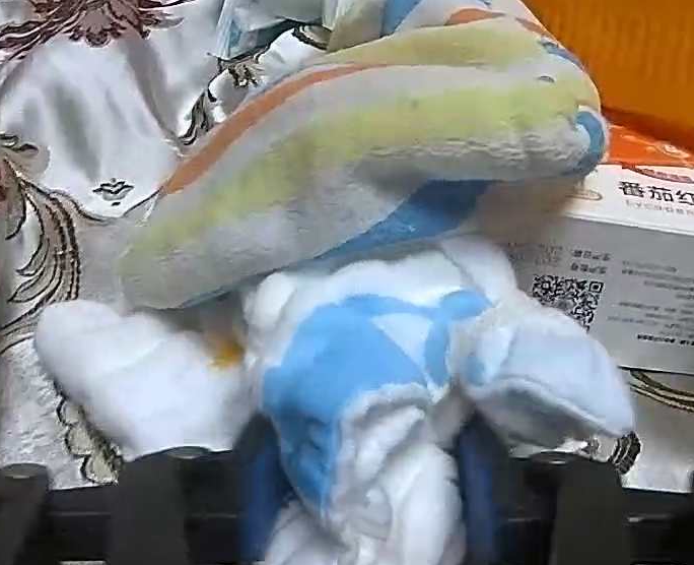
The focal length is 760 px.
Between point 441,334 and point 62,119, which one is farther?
point 62,119

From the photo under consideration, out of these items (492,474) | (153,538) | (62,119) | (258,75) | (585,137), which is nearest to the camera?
(153,538)

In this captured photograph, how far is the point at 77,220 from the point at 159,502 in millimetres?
179

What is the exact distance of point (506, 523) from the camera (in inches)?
3.80

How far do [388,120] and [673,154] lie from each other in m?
0.107

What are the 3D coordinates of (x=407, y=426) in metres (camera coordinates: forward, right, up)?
(0.125, 0.010, -0.024)

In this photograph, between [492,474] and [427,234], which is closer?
[492,474]

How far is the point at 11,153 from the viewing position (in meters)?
0.263

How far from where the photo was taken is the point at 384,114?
0.138 meters

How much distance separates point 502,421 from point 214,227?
0.218 feet

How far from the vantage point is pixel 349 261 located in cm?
14.5

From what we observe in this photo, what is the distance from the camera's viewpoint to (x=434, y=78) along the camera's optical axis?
140mm

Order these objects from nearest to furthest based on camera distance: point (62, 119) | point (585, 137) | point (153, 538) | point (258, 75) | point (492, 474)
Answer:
point (153, 538), point (492, 474), point (585, 137), point (62, 119), point (258, 75)

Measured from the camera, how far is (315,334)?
13.5 cm

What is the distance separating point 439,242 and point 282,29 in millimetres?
228

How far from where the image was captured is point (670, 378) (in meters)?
0.188

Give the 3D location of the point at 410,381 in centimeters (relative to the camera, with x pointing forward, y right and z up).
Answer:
(12.8, 1.1, -1.7)

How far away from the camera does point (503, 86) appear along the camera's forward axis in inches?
5.31

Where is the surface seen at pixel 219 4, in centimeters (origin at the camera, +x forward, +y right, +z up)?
(37.5, -6.7, 14.4)

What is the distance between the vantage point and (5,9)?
414 millimetres

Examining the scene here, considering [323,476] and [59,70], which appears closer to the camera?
[323,476]

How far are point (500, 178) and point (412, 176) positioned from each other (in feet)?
0.053

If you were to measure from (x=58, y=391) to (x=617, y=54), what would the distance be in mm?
181
